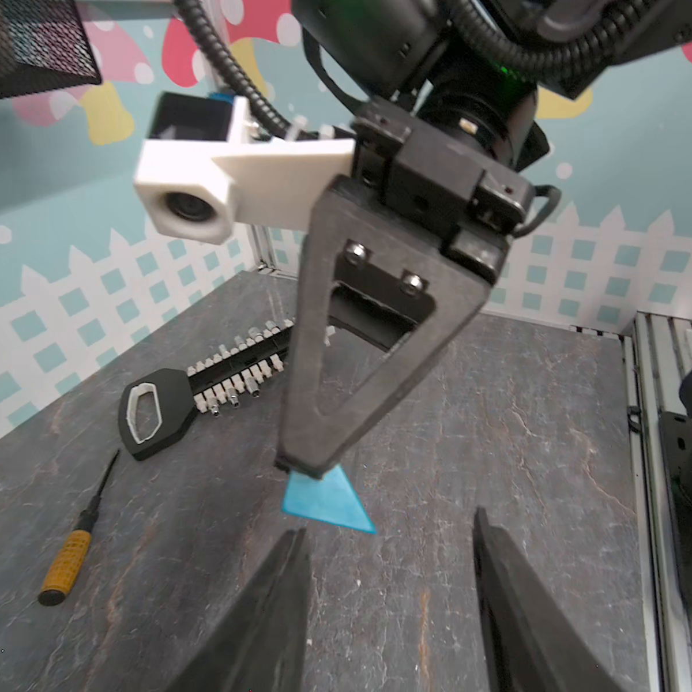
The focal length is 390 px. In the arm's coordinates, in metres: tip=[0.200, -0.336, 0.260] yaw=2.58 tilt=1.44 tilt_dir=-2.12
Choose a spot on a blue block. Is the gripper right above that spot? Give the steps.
Blue block: pixel (328, 506)
Going straight down, the gripper lands: below the image
Error right in the image ≈ -0.019 m
Error up in the image ≈ 0.020 m
Image right, in the arm's axes = (cos(yaw), sin(yaw)) = (cos(2.58), sin(2.58)) = (-0.846, 0.533)
Image up, in the arm's axes = (-sin(yaw), cos(yaw)) = (-0.533, -0.846)
Move = error right × image right + error up × image up = -0.019 × (-0.846, 0.533) + 0.020 × (-0.533, -0.846) = (0.005, -0.027) m
New position = tip + move = (0.200, -0.336) + (0.005, -0.027) = (0.205, -0.363) m
Length of the move = √(0.005² + (-0.027)²) = 0.027 m
Lined up (within 0.02 m)? 0.027 ≥ 0.02, so no
